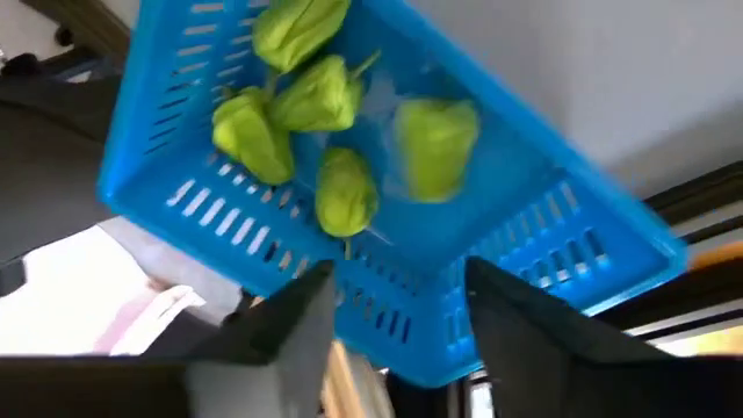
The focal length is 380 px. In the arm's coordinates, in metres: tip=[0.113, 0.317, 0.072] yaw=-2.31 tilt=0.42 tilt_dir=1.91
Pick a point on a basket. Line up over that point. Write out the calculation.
Basket: pixel (540, 216)
Where the gripper would land: (427, 171)
Offset right in the image ≈ 0.049 m
Offset up in the image ≈ -0.021 m
Image right, in the arm's axes = (cos(yaw), sin(yaw)) = (cos(-2.31), sin(-2.31)) = (-0.674, -0.739)
Image up, in the arm's axes = (-sin(yaw), cos(yaw)) = (0.739, -0.674)
Move = offset right · image right + offset up · image up = 0.049 · (-0.674, -0.739) + (-0.021) · (0.739, -0.674) = (-0.049, -0.022) m
Target = tip + move = (0.113, 0.317) + (-0.049, -0.022) = (0.064, 0.295) m
Length of the move = √((-0.049)² + (-0.022)²) = 0.054 m
Lined up already (within 0.02 m)? 0.054 ≥ 0.02, so no
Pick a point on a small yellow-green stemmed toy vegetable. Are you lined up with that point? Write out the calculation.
Small yellow-green stemmed toy vegetable: pixel (437, 125)
Where the gripper would land: (427, 171)
Offset right in the image ≈ 0.002 m
Offset up in the image ≈ 0.019 m
Image right, in the arm's axes = (cos(yaw), sin(yaw)) = (cos(-2.31), sin(-2.31)) = (-0.674, -0.739)
Image up, in the arm's axes = (-sin(yaw), cos(yaw)) = (0.739, -0.674)
Move = offset right · image right + offset up · image up = 0.002 · (-0.674, -0.739) + 0.019 · (0.739, -0.674) = (0.013, -0.014) m
Target = tip + move = (0.113, 0.317) + (0.013, -0.014) = (0.126, 0.303) m
Length of the move = √(0.013² + (-0.014)²) = 0.019 m
Lined up (within 0.02 m)? 0.019 < 0.02, so yes
